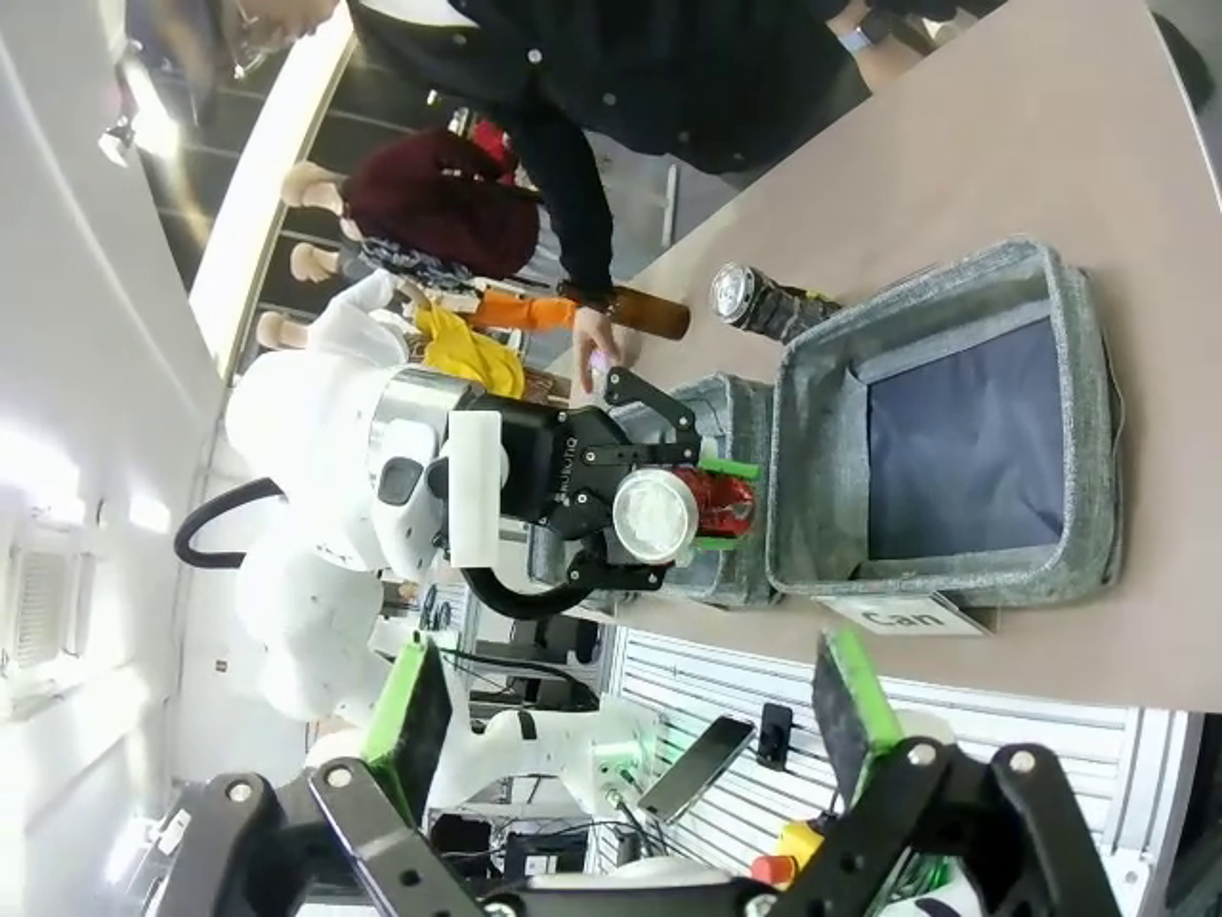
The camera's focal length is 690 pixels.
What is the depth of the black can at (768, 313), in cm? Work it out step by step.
Actual size ~ 4.8 cm
Opposite edges: (760, 333), (780, 285)
Apparent size = sqrt((780 - 760)**2 + (333 - 285)**2) = 52 px
Distance = focal length * actual size / apparent size = 690 * 4.8 / 52 = 63.7 cm
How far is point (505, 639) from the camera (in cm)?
274.0
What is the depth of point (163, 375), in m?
3.669
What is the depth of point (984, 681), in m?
0.428
